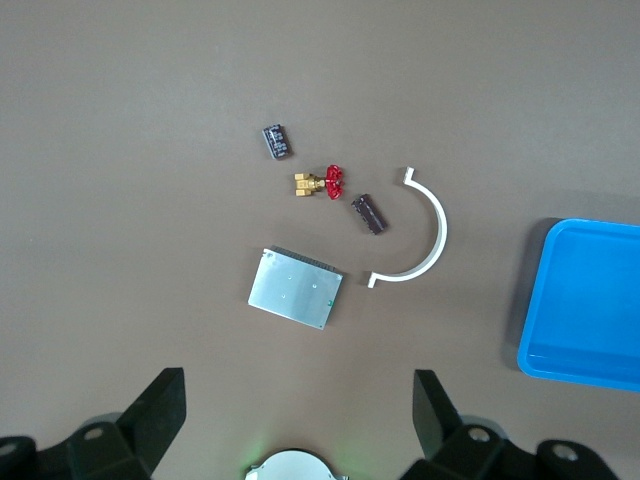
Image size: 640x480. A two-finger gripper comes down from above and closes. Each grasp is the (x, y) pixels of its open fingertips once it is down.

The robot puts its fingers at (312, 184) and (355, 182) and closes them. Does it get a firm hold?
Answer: Yes

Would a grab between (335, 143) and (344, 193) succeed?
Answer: No

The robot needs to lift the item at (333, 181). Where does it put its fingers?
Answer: [[320, 181], [346, 182]]

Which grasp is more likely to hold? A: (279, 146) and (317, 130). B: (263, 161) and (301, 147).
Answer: B

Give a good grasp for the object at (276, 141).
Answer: [[264, 147], [292, 137]]

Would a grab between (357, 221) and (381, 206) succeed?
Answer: Yes

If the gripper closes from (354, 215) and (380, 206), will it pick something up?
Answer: Yes

